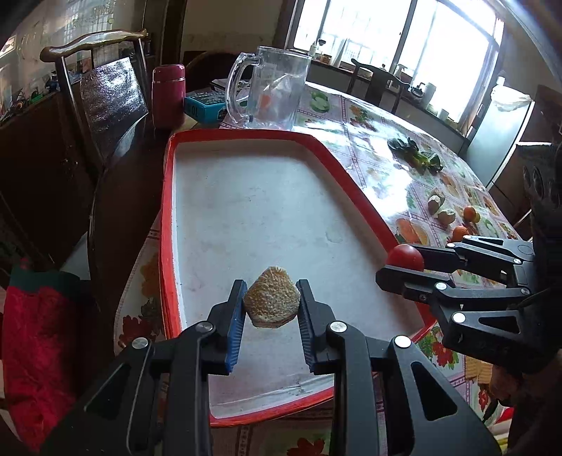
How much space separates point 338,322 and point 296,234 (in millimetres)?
132

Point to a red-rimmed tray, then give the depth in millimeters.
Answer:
(169,196), 180 millimeters

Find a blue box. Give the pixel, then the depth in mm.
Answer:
(206, 105), 310 mm

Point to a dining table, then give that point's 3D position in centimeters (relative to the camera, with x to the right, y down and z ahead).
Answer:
[369, 137], at (22.4, -21.0, 42.0)

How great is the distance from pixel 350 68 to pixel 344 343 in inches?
72.73

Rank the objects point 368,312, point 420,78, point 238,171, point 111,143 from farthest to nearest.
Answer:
point 420,78
point 111,143
point 238,171
point 368,312

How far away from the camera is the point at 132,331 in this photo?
12.7 cm

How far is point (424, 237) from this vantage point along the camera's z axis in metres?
0.250

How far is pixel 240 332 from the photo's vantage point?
89 millimetres

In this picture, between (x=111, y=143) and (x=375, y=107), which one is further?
(x=375, y=107)

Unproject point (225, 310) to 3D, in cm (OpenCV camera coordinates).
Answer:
(-2.0, 3.6, 9.0)

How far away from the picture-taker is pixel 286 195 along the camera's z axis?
0.791 ft

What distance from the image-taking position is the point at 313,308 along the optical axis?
0.299 feet

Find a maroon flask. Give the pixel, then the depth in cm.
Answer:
[169, 95], 31.4 cm

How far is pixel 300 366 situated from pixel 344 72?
1719 mm

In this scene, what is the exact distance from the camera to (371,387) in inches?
1.79

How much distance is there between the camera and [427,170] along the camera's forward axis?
0.415m

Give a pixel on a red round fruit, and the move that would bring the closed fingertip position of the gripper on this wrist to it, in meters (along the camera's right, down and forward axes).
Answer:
(404, 256), offset (0.091, -0.017, -0.005)

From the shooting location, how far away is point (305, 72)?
248 mm

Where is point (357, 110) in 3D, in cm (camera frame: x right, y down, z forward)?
(22.1, -30.4, 45.6)

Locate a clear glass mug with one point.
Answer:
(278, 91)

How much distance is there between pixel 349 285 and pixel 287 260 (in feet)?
0.198

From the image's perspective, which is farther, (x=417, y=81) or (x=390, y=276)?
(x=417, y=81)
